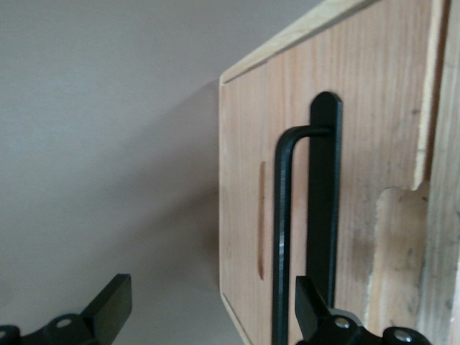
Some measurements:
- Which way and how far, on each of its three axes, should the hand travel to reach the handle bar seen at (281, 238)? No need to be exact. Don't use digits.
- Four centimetres to the right, then one centimetre up, then one centimetre forward
- Estimate depth: the top drawer seen at (374, 108). No need to be exact. Don't use digits.
- Fourteen centimetres
- To grab the top drawer seen at (374, 108), do I steer left or right?
- Right
